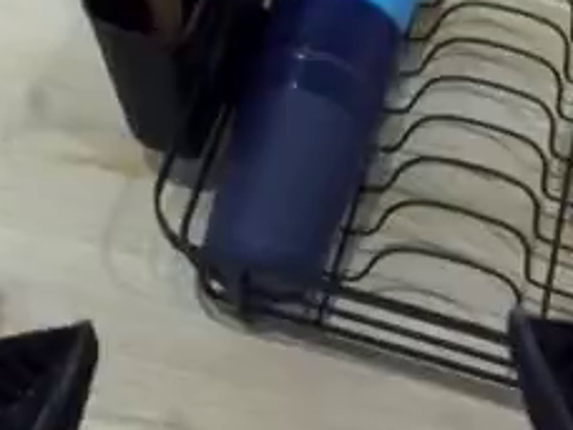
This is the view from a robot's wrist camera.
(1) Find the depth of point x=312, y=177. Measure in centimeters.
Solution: 42.1 cm
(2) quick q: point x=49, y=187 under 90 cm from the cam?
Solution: yes
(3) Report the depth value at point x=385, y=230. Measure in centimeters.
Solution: 49.9 cm
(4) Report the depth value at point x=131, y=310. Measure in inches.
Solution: 18.5 in
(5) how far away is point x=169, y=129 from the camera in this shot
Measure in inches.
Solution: 18.0 in
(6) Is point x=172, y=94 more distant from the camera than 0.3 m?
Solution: yes
